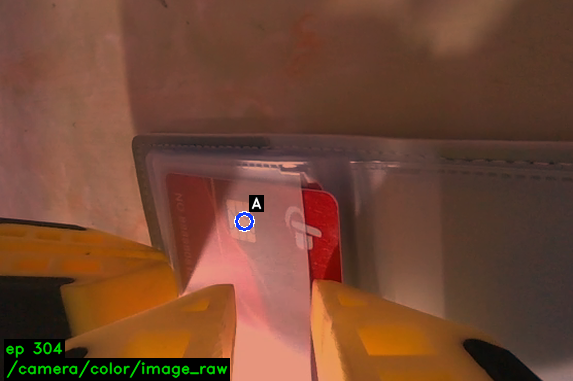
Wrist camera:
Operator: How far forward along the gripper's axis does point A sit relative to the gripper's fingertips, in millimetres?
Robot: 17 mm
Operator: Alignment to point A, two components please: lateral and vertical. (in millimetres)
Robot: 7 mm to the left, 10 mm up
